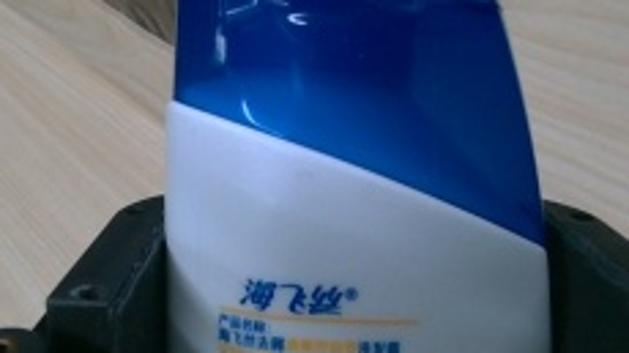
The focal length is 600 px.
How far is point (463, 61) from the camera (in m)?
0.08
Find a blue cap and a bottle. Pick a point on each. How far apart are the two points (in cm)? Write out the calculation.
Blue cap: at (343, 47), depth ~ 7.7 cm
Bottle: at (359, 307), depth ~ 7.3 cm
Gap in the image plane ~ 3.3 cm
Depth gap = 7.7 - 7.3 = 0.4 cm
Total distance = sqrt(gap in the image plane**2 + depth gap**2) = sqrt(3.3**2 + 0.4**2) = 3.3 cm
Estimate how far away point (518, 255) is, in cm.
7.6
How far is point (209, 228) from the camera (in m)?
0.08
